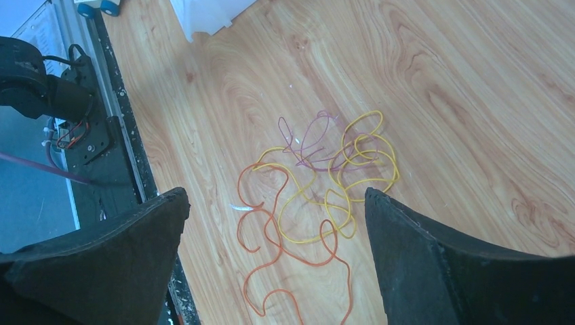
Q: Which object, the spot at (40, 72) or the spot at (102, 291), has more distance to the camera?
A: the spot at (40, 72)
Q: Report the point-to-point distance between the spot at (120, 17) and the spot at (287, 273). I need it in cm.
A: 51.6 centimetres
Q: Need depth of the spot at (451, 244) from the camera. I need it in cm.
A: 7.6 centimetres
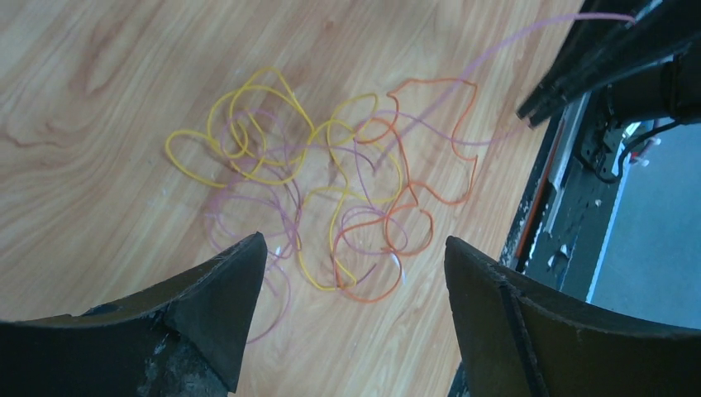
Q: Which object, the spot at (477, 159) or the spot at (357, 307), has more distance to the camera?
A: the spot at (477, 159)
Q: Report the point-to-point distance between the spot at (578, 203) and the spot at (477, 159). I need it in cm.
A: 16.9 centimetres
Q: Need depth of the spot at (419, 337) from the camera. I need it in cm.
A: 31.6 centimetres
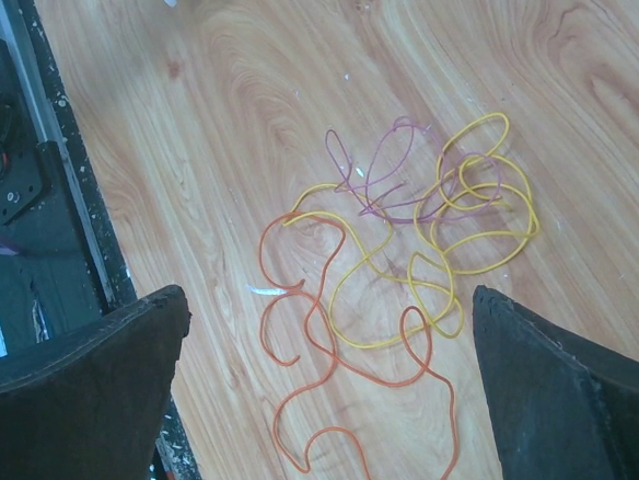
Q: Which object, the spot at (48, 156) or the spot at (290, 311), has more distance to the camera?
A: the spot at (48, 156)
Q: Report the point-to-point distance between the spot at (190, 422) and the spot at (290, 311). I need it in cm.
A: 11.7 centimetres
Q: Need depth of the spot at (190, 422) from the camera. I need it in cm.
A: 35.3 centimetres
